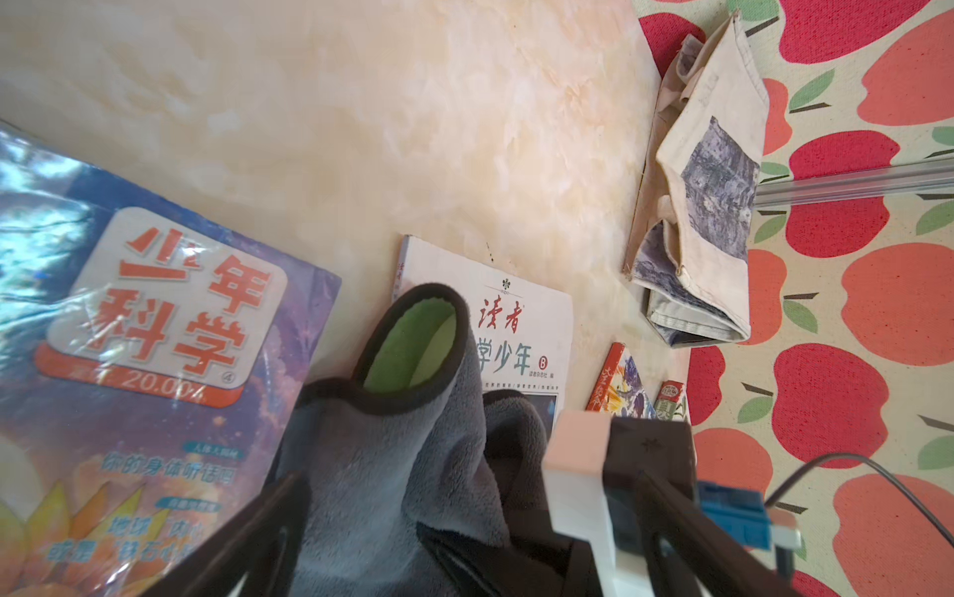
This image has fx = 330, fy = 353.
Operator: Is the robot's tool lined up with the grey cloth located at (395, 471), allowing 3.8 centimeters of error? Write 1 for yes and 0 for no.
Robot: 0
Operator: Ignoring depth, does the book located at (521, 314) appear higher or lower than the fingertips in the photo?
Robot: Higher.
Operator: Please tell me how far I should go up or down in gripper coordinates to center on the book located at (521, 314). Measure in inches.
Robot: Down 1.9 inches.
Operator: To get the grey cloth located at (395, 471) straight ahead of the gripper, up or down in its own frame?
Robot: Down.
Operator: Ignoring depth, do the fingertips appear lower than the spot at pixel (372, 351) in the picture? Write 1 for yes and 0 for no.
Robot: 1.
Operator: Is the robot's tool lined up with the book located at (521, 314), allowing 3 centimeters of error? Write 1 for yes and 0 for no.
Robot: 0
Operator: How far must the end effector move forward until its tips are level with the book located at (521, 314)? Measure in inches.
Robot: 6.8 inches.
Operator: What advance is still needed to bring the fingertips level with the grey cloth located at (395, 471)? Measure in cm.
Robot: 3.3 centimeters.
